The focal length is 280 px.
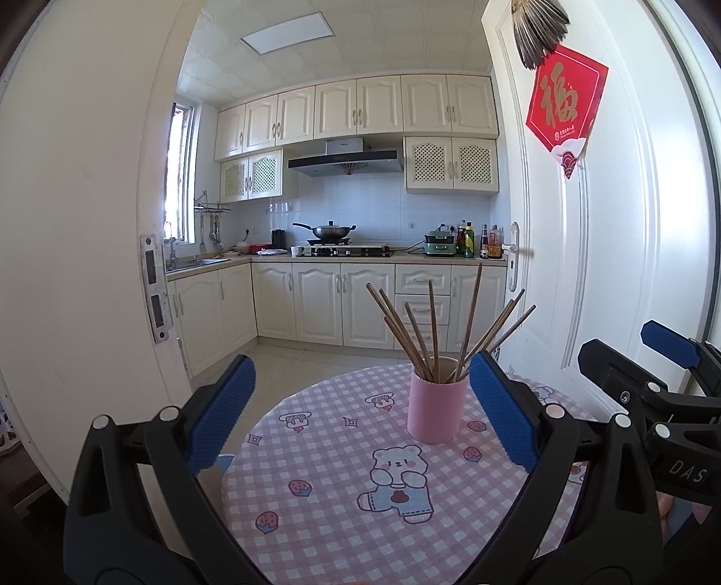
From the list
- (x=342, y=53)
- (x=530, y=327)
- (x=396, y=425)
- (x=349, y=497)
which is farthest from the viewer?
(x=342, y=53)

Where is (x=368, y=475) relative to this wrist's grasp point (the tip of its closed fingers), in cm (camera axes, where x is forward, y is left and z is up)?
(15.3, -0.7, -21.3)

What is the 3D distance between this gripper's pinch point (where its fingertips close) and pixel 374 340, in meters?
2.025

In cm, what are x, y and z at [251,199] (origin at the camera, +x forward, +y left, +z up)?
(244.1, 106.3, 74.2)

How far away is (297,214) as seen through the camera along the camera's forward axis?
2.614 metres

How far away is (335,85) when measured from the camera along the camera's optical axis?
1.948 meters

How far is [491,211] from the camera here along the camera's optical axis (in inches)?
84.96

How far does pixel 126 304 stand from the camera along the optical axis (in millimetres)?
231

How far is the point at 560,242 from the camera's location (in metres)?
0.608

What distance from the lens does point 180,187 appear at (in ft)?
6.721

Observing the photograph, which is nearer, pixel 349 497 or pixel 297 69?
pixel 349 497

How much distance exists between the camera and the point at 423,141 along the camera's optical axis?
198.9 cm

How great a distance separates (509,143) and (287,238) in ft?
7.357

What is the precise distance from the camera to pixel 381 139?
6.867 ft

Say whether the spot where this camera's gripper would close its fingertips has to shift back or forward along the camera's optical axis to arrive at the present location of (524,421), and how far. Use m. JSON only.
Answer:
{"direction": "back", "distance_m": 0.064}

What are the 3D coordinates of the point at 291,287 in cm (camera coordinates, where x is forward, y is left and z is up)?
(216.9, 56.7, -8.4)

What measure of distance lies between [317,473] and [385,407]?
17.9 centimetres

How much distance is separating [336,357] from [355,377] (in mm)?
1653

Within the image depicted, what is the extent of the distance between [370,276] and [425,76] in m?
1.693

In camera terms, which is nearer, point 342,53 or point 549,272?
point 549,272

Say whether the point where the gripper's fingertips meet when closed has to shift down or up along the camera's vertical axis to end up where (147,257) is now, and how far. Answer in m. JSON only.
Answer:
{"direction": "up", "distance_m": 0.059}

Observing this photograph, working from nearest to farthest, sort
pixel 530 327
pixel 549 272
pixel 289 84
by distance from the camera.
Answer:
pixel 549 272 → pixel 530 327 → pixel 289 84

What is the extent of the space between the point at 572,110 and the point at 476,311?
1610mm

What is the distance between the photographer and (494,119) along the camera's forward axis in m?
1.742

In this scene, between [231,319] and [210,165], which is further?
[210,165]

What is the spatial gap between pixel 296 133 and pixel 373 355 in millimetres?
1936

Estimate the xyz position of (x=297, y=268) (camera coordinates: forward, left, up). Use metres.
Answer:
(2.129, 0.508, 0.069)
